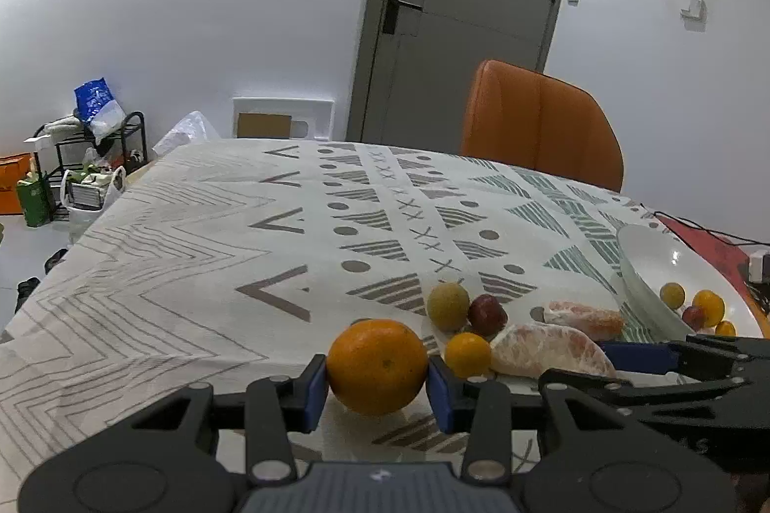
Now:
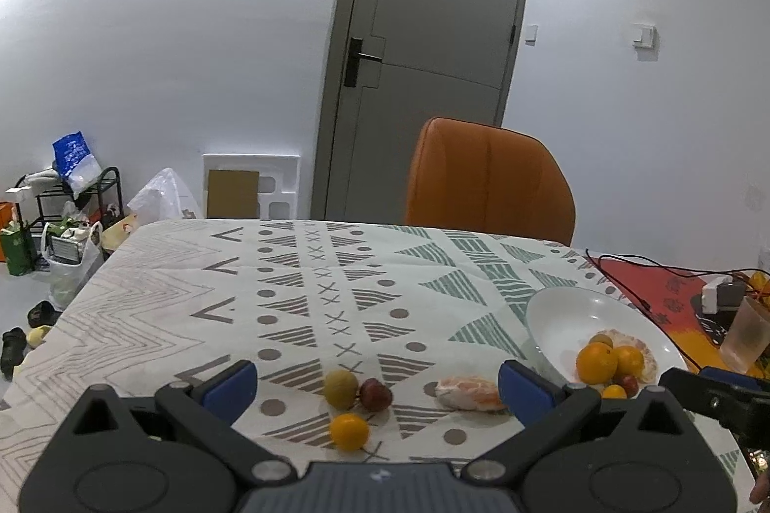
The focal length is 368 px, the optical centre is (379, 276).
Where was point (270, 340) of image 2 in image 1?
[353, 252]
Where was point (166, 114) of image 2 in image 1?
[195, 58]
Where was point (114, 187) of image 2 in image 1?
[138, 132]
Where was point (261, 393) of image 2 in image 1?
[351, 311]
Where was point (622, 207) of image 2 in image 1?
[665, 172]
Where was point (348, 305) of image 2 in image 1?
[434, 221]
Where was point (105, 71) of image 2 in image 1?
[130, 16]
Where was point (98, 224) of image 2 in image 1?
[121, 169]
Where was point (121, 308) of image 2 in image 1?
[162, 219]
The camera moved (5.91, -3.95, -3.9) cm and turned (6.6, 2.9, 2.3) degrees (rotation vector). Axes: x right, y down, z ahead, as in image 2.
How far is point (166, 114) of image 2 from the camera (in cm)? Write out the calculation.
Match in image 1: (195, 58)
Lens distortion: too large to triangulate
Depth ≈ 135.0 cm
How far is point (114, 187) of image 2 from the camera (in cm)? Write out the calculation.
Match in image 1: (138, 132)
Lens distortion: too large to triangulate
Depth ≈ 141.2 cm
